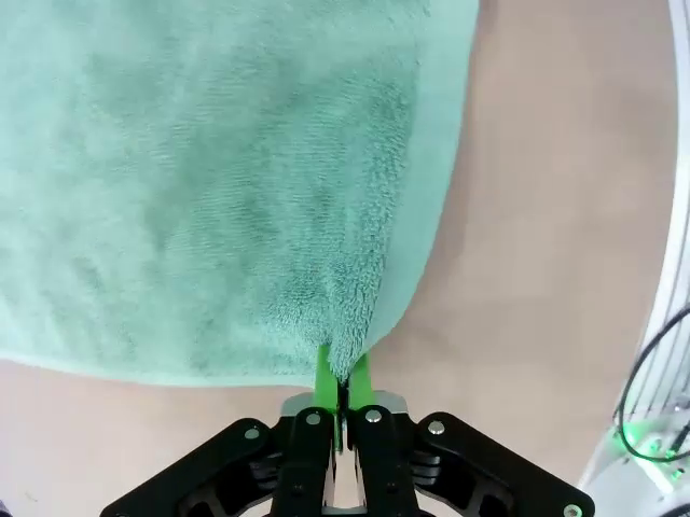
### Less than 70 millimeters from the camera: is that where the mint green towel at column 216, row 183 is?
No.

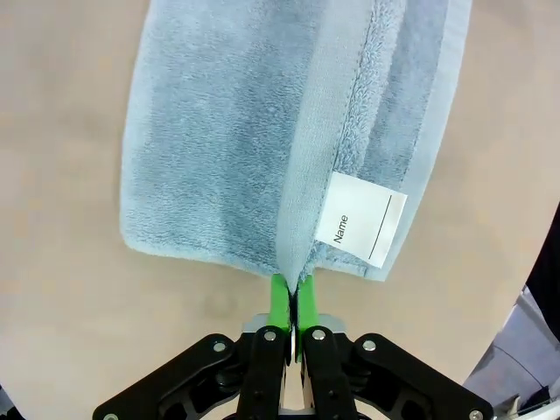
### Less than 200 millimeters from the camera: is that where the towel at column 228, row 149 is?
Yes.

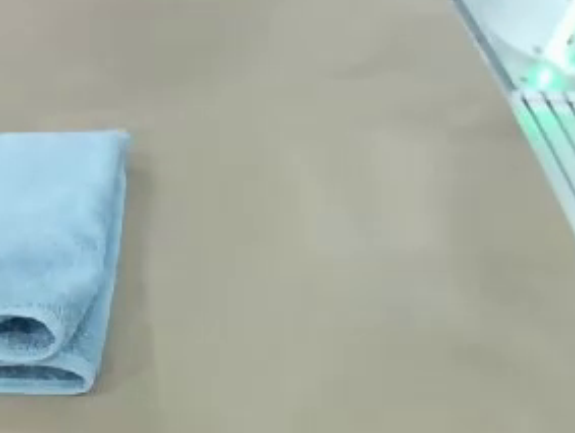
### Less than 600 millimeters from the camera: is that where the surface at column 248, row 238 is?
Yes.

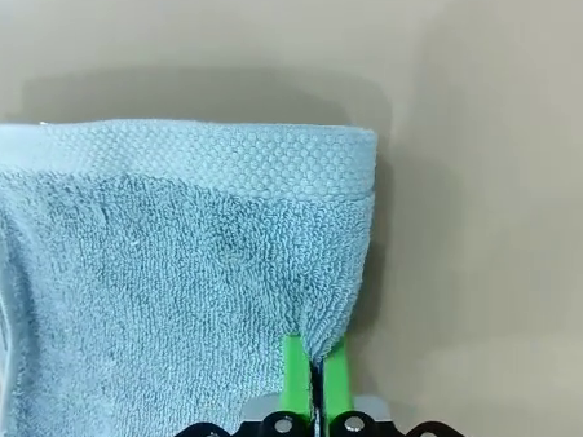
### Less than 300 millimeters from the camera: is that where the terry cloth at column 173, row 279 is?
Yes.

